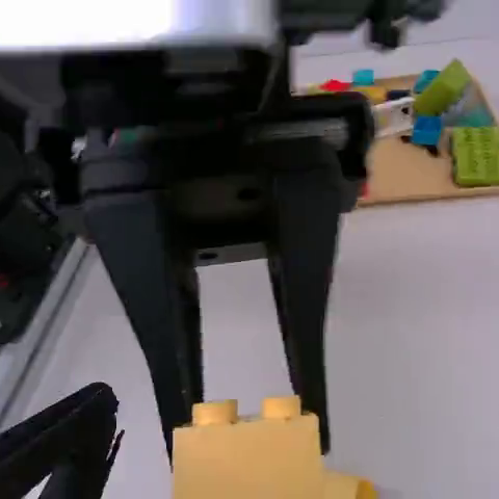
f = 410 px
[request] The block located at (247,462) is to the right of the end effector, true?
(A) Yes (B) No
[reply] B
